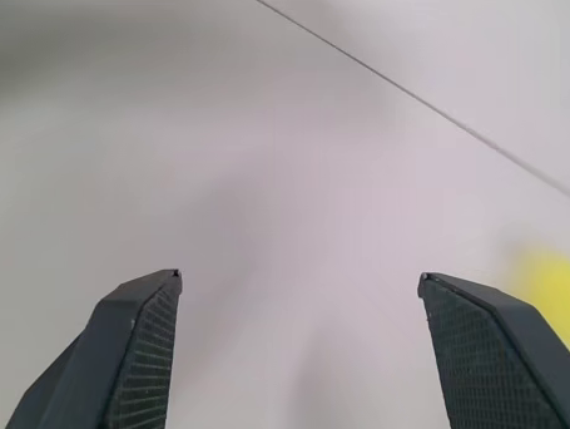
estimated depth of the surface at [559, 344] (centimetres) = 7.0
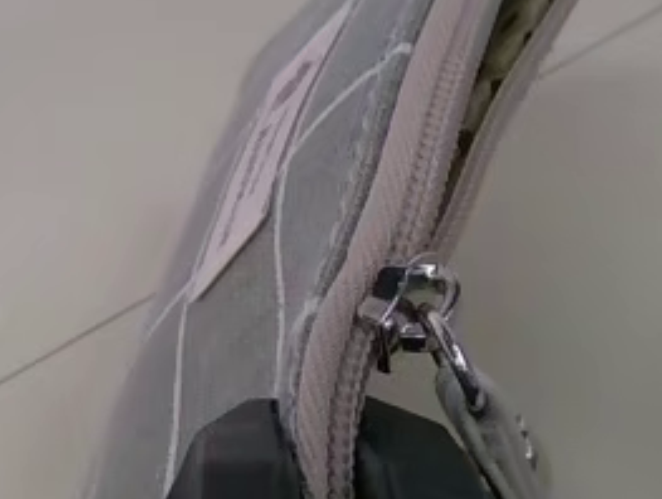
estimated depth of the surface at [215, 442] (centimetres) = 7.5
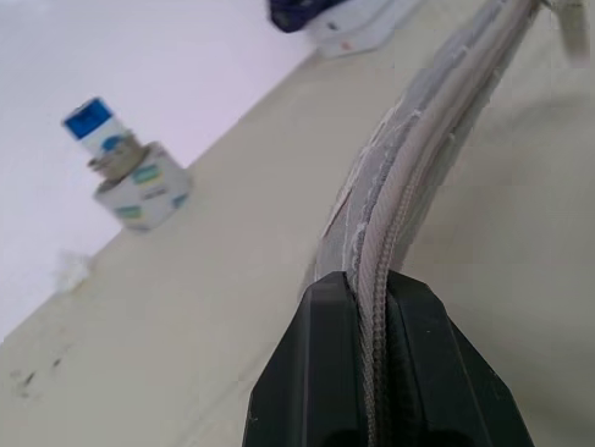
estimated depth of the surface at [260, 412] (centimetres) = 6.3
